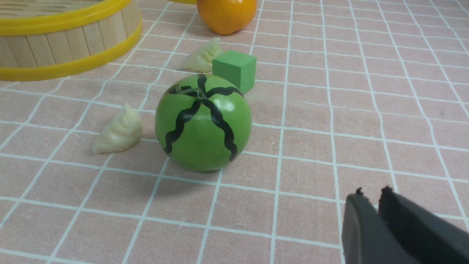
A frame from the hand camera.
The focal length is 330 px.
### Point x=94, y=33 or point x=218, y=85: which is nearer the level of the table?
Point x=94, y=33.

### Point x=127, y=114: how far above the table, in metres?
Roughly 0.023 meters.

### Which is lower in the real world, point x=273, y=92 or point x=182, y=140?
Point x=273, y=92.

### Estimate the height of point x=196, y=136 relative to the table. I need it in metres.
Roughly 0.055 meters.

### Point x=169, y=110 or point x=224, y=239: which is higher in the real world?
Point x=169, y=110.

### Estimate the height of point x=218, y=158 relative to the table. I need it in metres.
Roughly 0.035 meters.

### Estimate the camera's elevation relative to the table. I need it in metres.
Roughly 0.213 meters.

